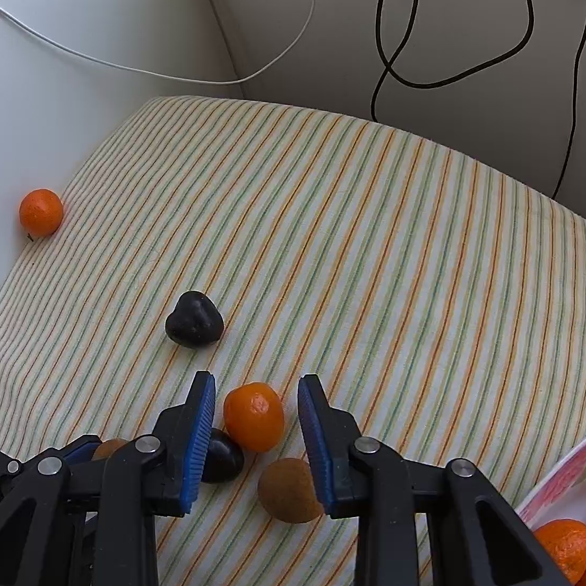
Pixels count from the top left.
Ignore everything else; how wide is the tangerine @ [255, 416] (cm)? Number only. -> 2.4
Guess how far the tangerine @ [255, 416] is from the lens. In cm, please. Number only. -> 11.7
